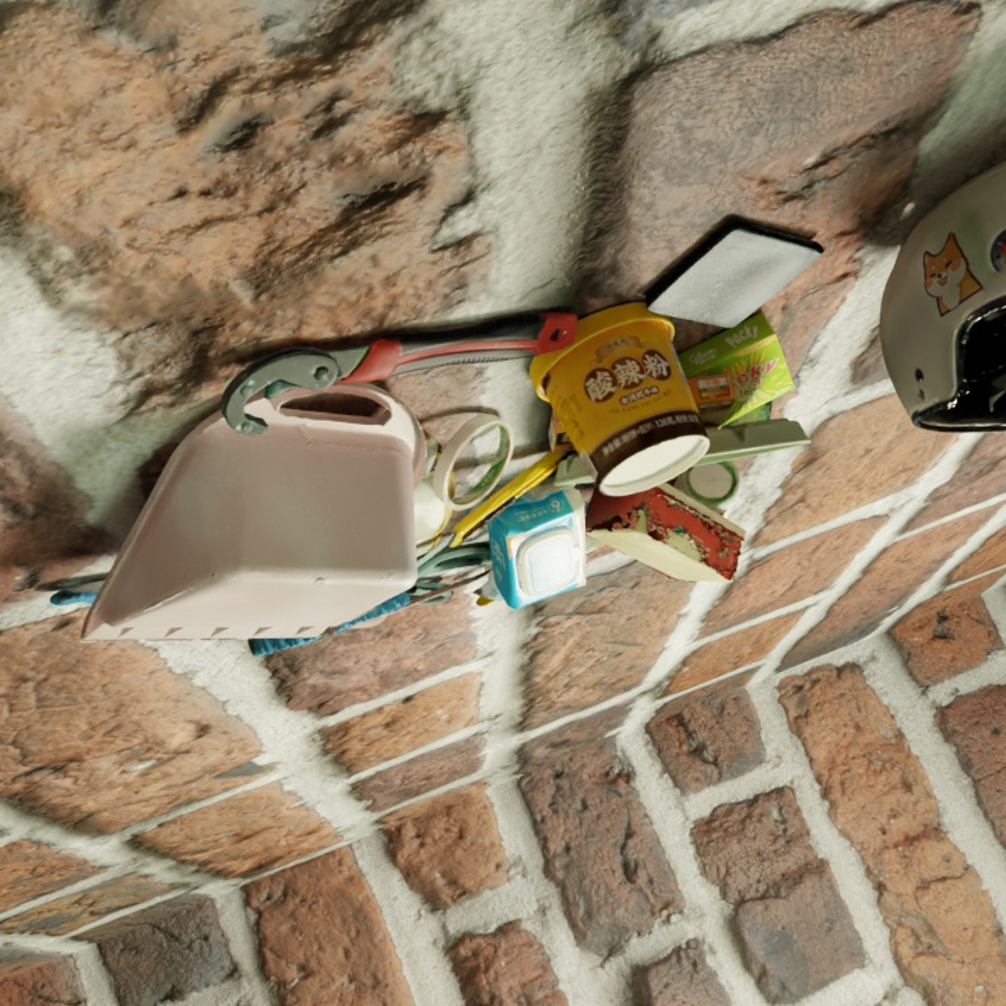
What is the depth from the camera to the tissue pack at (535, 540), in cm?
126.0
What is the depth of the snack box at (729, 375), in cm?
115.2
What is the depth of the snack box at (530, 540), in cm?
137.6
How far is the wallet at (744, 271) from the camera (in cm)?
97.6
